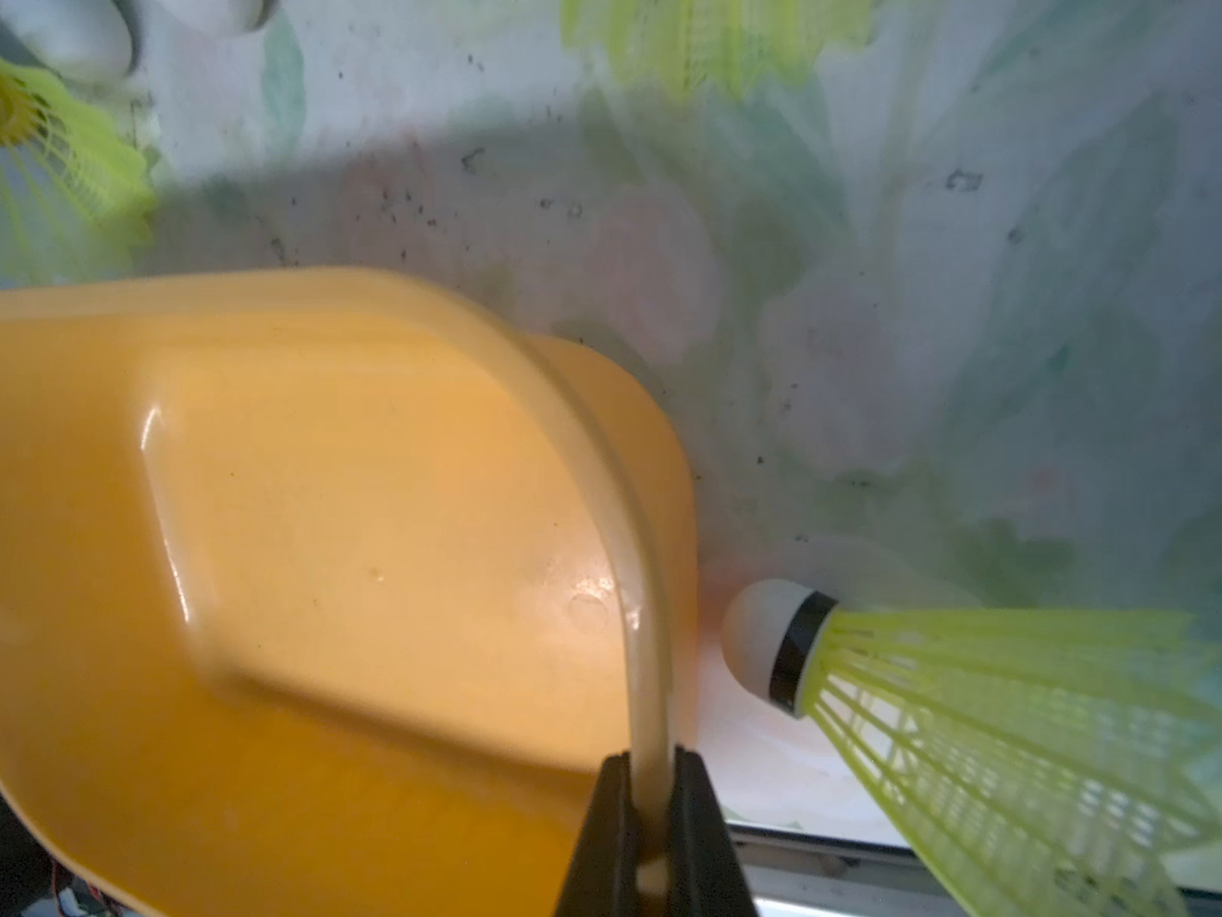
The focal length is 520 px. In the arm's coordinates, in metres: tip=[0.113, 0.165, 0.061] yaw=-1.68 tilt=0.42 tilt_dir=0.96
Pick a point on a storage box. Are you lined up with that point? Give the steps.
Storage box: pixel (293, 521)
Spot straight below the gripper: (710, 623)
Offset right in the image ≈ -0.149 m
Offset up in the image ≈ 0.010 m
Image right, in the arm's axes = (cos(yaw), sin(yaw)) = (cos(-1.68), sin(-1.68)) = (-0.109, -0.994)
Image up, in the arm's axes = (-sin(yaw), cos(yaw)) = (0.994, -0.109)
Move = offset right × image right + offset up × image up = -0.149 × (-0.109, -0.994) + 0.010 × (0.994, -0.109) = (0.026, 0.147) m
New position = tip + move = (0.113, 0.165) + (0.026, 0.147) = (0.139, 0.312) m
Length of the move = √(0.026² + 0.147²) = 0.149 m
Lined up (within 0.02 m)? 0.149 ≥ 0.02, so no
